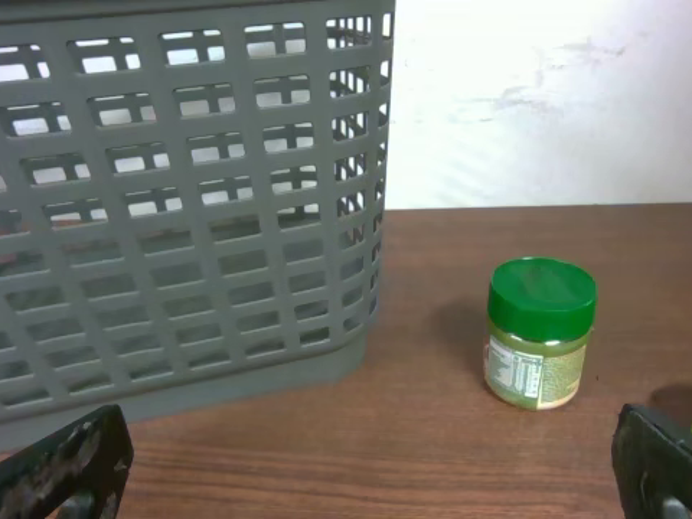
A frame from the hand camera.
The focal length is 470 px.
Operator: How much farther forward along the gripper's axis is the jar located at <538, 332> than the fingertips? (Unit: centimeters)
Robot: Close to 16.9 cm.
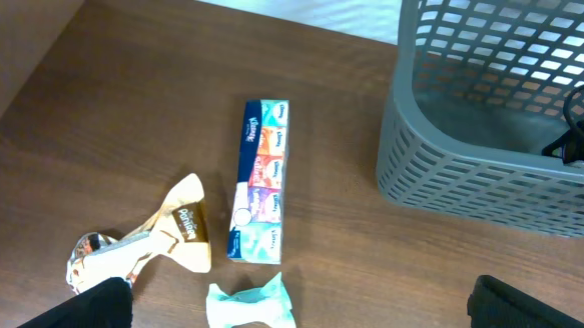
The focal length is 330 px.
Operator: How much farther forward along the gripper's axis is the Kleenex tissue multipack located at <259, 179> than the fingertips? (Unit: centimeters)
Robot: Close to 37.3 cm.
